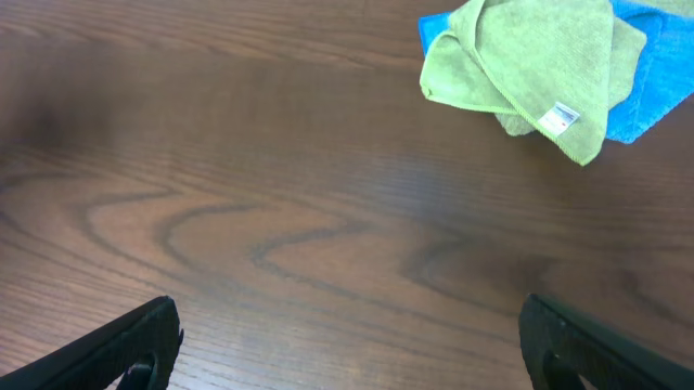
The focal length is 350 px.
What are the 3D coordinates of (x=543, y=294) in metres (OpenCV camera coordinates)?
(0.161, 0.081, 0.281)

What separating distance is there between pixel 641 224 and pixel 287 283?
0.305m

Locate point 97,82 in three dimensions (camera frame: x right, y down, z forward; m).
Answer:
(-0.297, -0.133, 0.419)

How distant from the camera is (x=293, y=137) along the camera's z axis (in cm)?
36.2

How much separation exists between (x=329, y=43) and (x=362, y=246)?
9.62 inches

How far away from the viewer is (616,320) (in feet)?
0.882

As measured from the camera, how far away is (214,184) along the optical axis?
0.349 m

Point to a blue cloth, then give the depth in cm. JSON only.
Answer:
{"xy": [651, 88], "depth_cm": 31.8}

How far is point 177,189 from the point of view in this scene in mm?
351

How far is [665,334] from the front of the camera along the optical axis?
0.860 feet

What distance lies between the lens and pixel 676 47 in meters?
0.319

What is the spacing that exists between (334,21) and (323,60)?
62 millimetres

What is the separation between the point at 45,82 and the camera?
1.400 feet

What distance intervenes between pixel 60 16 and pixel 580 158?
0.648 meters

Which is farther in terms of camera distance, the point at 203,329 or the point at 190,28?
the point at 190,28

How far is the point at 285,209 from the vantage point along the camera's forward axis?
331 mm

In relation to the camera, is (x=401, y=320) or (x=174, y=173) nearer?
(x=401, y=320)

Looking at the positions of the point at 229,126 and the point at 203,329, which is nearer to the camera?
the point at 203,329
